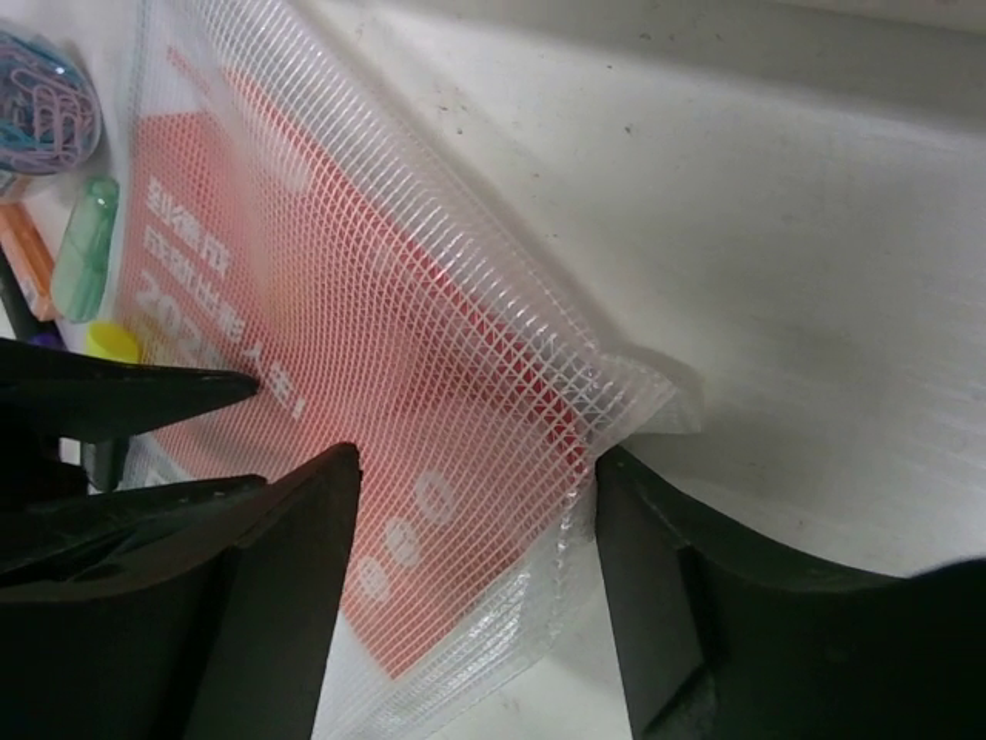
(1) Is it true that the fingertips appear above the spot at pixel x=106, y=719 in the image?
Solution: Yes
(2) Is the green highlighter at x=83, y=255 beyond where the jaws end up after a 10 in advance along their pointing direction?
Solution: No
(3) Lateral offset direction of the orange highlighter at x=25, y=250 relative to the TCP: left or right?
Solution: Left
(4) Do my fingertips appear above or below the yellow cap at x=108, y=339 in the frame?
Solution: Below
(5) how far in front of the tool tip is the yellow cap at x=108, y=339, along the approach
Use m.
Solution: Approx. 0.100 m
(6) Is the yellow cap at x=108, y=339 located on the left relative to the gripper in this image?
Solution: Yes
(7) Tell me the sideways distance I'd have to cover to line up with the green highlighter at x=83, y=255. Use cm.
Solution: 17.6 cm to the left
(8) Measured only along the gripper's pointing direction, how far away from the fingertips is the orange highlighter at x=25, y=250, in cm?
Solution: Approx. 16.6 cm
